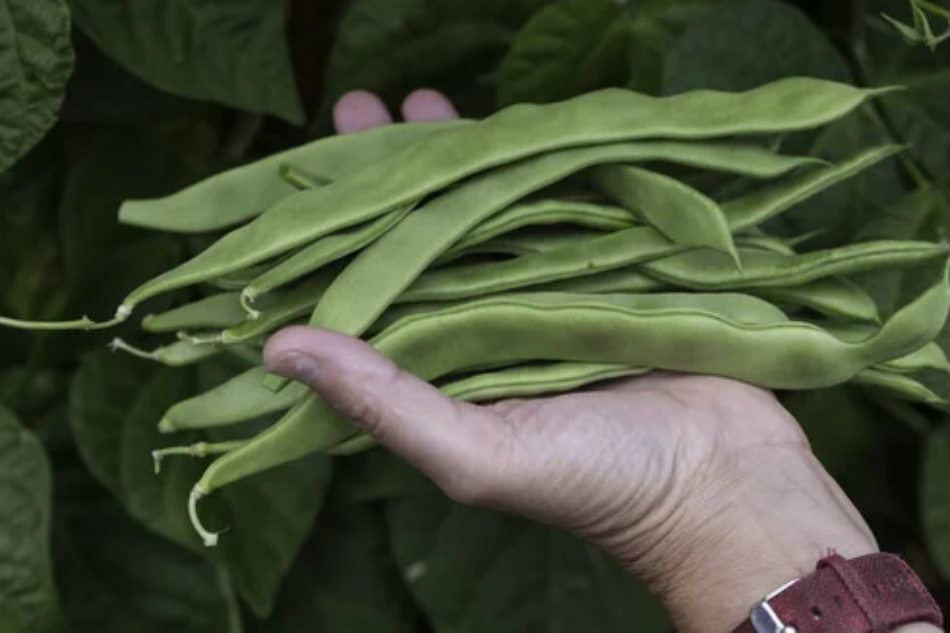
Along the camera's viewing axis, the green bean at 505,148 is four hundred ninety-three millimetres out.
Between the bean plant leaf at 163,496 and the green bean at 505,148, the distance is one hundred fifty-seven millimetres.
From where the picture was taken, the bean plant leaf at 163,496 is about five hundred fifty-nine millimetres away.
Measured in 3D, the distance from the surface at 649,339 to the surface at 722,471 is forty-four millimetres.
